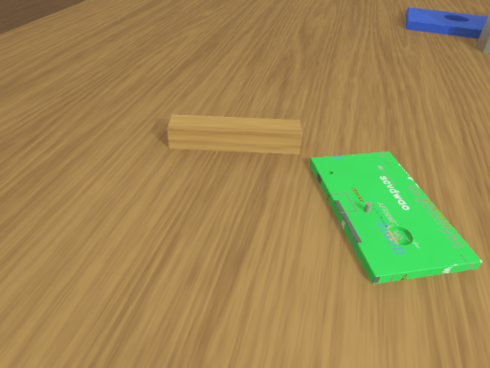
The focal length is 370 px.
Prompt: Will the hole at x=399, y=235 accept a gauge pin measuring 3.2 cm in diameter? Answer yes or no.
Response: No.

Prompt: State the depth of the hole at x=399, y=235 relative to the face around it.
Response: 0.4 cm.

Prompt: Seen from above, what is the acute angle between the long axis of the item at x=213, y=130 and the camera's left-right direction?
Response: 1 degree.

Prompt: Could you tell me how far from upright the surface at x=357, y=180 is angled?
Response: 90 degrees.

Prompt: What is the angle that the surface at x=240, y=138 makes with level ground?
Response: 90 degrees.

